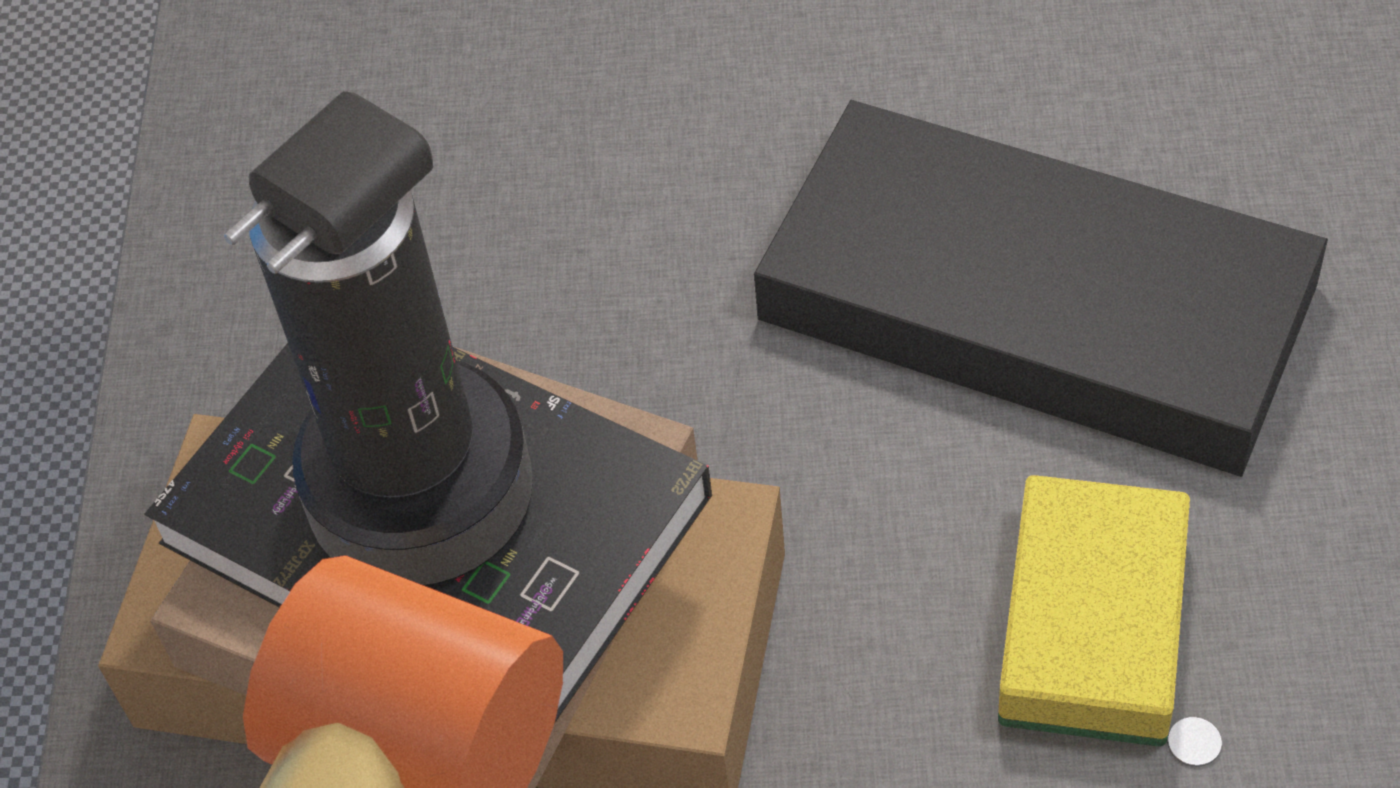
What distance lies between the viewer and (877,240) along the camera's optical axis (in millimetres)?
1042

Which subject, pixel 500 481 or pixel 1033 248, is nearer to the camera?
pixel 500 481

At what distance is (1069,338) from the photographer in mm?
1005

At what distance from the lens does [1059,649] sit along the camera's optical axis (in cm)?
92.5

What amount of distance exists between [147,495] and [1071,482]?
0.400 metres

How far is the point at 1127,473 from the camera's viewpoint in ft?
3.298

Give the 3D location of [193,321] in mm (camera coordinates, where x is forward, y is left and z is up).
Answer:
(1089, 234, 33)

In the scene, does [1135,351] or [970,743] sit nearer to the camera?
[970,743]

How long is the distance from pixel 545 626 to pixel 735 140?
35.2cm

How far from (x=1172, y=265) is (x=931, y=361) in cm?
11.2

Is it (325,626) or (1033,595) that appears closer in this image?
(325,626)

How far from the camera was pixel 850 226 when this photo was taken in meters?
1.048

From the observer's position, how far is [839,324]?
40.94 inches

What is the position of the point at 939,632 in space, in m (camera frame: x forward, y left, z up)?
(0.968, -0.098, -0.098)

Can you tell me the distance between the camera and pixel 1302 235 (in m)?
1.027

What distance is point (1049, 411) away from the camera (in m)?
1.022

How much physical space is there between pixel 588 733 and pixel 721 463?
17.1 cm
